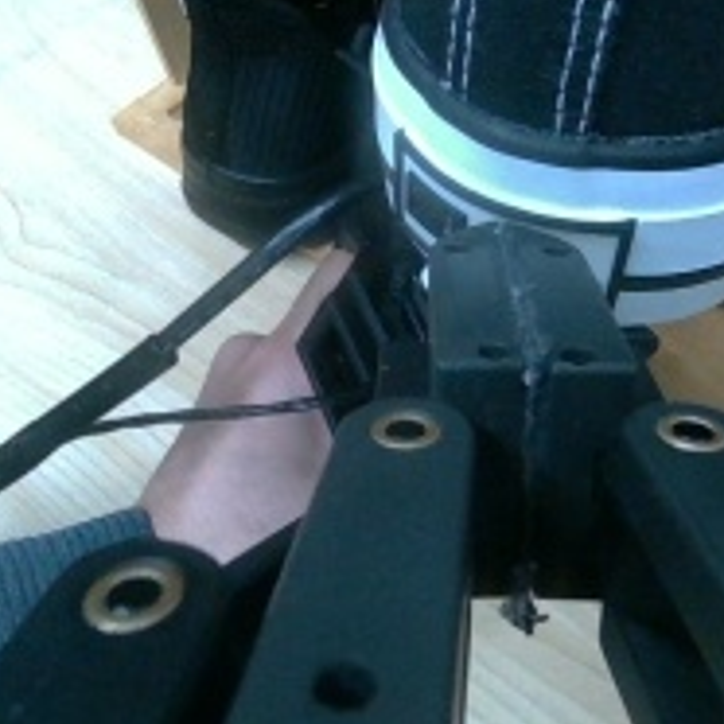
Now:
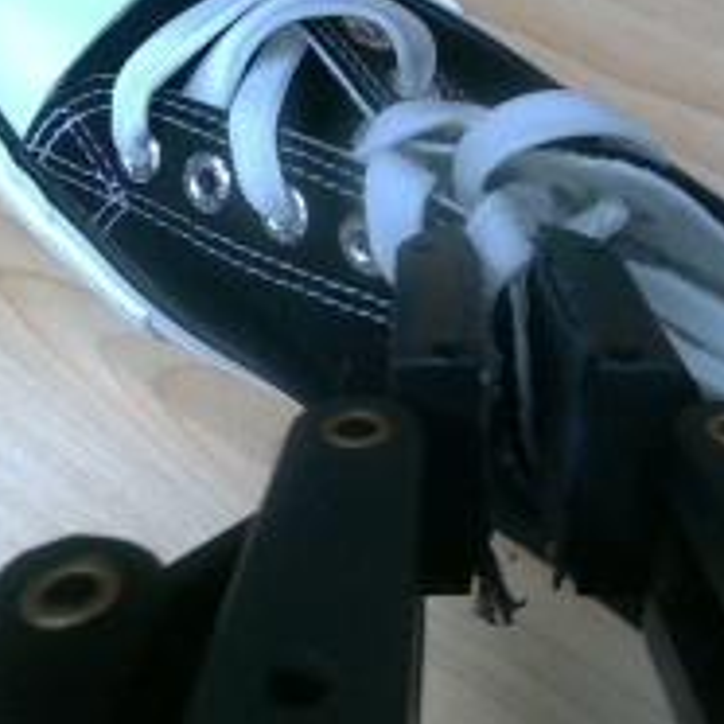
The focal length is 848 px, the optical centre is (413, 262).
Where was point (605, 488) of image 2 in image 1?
on the gripper
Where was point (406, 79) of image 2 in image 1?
out of view
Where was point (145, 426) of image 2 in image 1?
out of view
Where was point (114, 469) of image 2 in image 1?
out of view
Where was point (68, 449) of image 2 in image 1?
out of view
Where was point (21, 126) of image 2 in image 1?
out of view
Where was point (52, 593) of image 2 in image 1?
on the gripper
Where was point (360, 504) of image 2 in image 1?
on the gripper
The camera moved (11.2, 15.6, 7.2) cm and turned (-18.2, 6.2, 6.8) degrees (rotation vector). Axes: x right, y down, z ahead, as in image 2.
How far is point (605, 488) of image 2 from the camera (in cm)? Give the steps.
Match in image 1: it moves with the camera, so can't triangulate
Estimated depth ≈ 8.0 cm
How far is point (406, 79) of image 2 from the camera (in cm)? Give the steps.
Match in image 1: out of view, so can't triangulate
Estimated depth ≈ 13.5 cm
